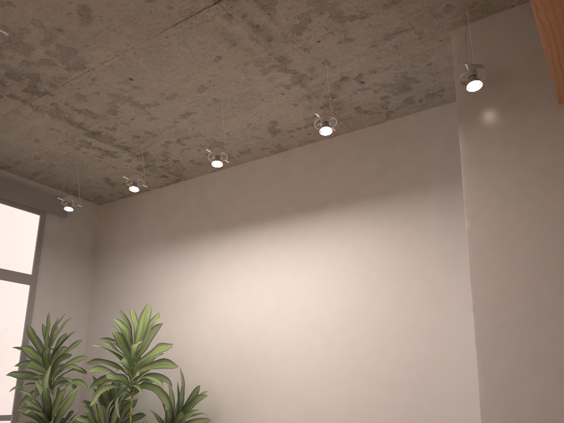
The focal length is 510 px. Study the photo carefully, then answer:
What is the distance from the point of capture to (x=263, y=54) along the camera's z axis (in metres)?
3.11

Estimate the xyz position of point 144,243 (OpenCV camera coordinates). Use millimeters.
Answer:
(-1338, 313, 4954)

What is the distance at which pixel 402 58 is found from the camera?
10.3 ft

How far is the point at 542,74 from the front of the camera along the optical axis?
8.33 feet

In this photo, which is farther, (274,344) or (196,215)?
(196,215)

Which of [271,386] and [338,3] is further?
[271,386]

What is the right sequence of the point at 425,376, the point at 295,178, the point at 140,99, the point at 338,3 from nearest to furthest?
the point at 338,3 → the point at 425,376 → the point at 140,99 → the point at 295,178

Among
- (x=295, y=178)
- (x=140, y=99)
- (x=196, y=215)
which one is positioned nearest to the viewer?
(x=140, y=99)

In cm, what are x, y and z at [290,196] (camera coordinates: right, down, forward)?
(7, -12, 410)

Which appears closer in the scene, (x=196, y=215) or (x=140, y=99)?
(x=140, y=99)

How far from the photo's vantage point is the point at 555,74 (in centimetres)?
224

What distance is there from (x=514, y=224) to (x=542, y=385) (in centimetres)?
73

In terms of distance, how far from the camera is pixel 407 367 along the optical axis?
3.16 meters

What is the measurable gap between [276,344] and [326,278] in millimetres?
630

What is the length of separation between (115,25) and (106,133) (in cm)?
130

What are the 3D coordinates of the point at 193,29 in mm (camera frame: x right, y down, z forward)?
(-485, -995, 2922)

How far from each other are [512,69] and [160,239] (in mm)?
3335

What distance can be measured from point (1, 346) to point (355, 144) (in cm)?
348

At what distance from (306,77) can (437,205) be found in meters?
1.18

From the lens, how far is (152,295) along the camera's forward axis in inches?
184

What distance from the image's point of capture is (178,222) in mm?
4758

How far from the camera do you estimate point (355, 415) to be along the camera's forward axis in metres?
3.25

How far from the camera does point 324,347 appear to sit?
353 centimetres
